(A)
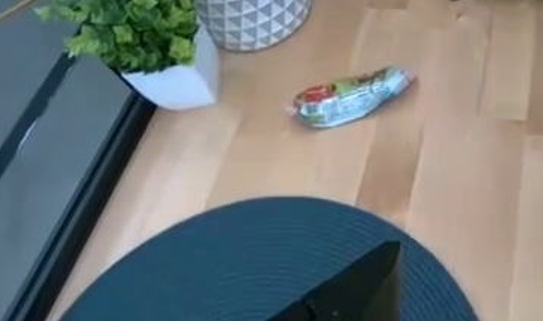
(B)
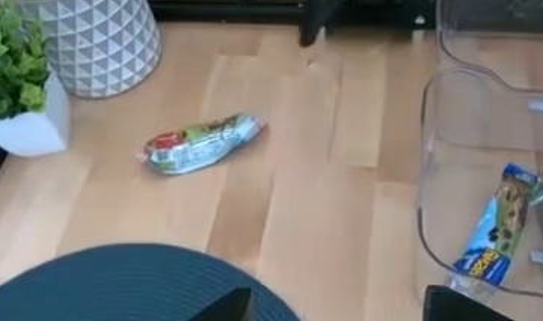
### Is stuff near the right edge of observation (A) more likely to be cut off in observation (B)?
no

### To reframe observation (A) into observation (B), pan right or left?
right

